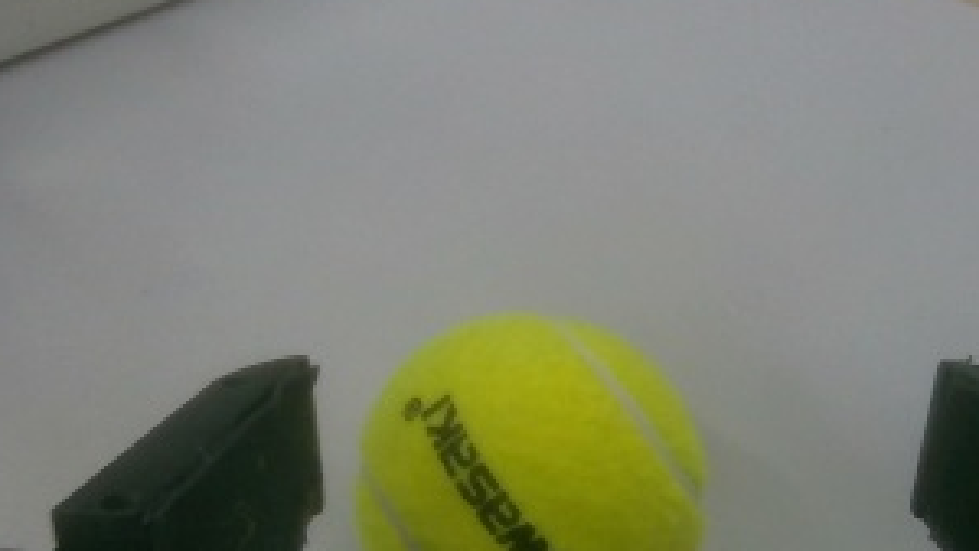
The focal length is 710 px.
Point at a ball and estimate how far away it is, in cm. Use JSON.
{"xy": [533, 490], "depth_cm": 10.9}
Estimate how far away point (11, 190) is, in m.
0.244
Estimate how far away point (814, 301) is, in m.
0.222
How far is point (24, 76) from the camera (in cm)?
28.5
